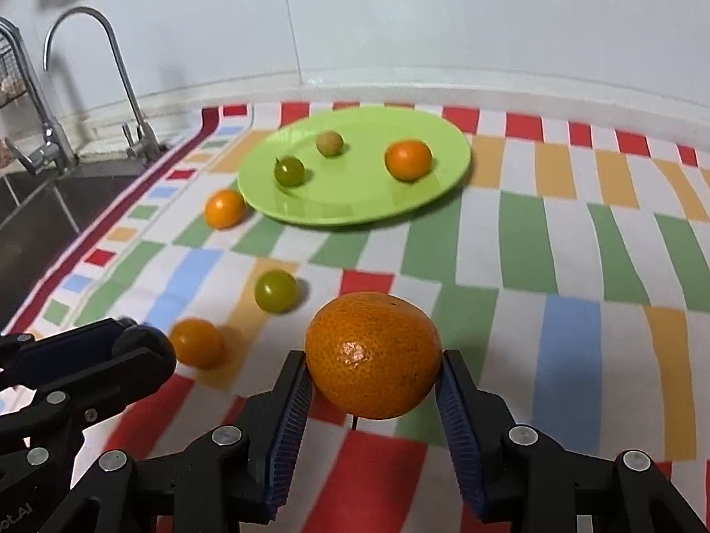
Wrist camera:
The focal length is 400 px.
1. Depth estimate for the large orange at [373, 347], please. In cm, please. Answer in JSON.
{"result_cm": 10.0}
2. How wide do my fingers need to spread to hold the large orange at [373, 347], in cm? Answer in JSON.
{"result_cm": 3.9}
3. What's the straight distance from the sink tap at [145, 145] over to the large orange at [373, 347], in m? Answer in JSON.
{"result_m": 0.524}
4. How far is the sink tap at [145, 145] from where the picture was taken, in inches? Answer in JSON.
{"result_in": 18.6}
